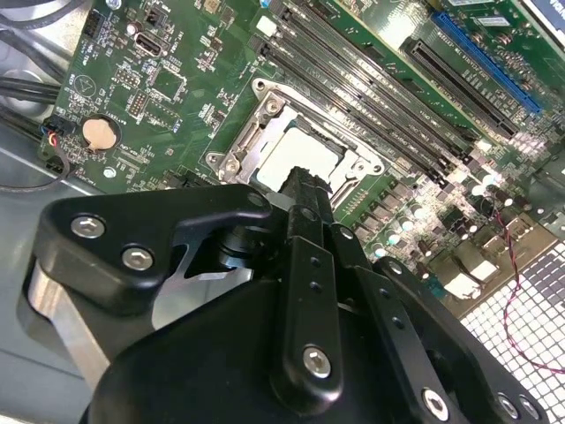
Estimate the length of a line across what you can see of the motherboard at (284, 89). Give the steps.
Actual size ≈ 30.3 cm
Edges: (82, 34), (549, 161)
Apparent size = √((549 − 82)² + (161 − 34)²) = 484 px
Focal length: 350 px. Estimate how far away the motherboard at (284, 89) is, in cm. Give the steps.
Depth = focal length × actual size / apparent size = 350 × 30.3 / 484 = 21.9 cm
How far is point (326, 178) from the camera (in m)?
0.231
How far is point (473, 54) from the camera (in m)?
0.198
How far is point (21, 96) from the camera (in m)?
0.213
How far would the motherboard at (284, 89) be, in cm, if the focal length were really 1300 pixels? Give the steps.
Depth = focal length × actual size / apparent size = 1300 × 30.3 / 484 = 81.4 cm
